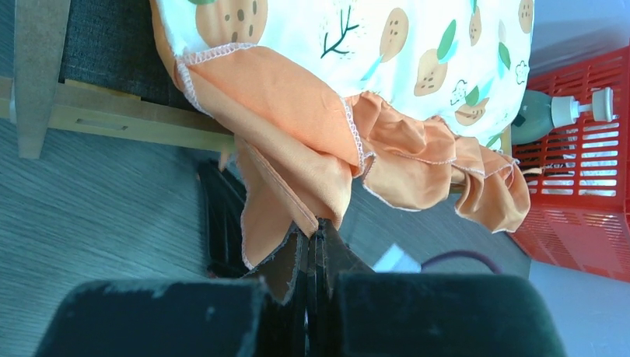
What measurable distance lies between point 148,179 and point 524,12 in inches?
14.99

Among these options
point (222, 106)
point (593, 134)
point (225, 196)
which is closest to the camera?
point (222, 106)

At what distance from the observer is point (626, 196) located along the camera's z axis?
1.450 ft

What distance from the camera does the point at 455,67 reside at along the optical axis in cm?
26.3

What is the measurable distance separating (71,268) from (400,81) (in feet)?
0.832

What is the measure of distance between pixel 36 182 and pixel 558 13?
2.442ft

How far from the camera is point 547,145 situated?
1.824 feet

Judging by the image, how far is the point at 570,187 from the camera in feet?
1.654

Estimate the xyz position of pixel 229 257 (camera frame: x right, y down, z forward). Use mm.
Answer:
(-69, 64, 274)

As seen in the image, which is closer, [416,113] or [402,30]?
[402,30]

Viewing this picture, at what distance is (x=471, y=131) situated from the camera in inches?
13.56

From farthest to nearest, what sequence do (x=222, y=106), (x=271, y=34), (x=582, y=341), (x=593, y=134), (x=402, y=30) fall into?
(x=582, y=341) > (x=593, y=134) > (x=402, y=30) > (x=271, y=34) > (x=222, y=106)

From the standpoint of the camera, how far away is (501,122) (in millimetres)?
371

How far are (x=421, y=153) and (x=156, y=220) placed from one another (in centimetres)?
22.1

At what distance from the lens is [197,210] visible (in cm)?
28.0

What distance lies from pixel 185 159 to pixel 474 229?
55.8 cm

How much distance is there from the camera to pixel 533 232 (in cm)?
65.5

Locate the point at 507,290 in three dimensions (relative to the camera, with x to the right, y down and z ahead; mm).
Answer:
(19, 11, 33)

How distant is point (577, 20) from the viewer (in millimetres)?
561

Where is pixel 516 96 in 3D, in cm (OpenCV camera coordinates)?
(22.0, -9.0, 36.2)

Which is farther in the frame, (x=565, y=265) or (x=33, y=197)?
(x=565, y=265)

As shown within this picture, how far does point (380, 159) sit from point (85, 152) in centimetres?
21.3
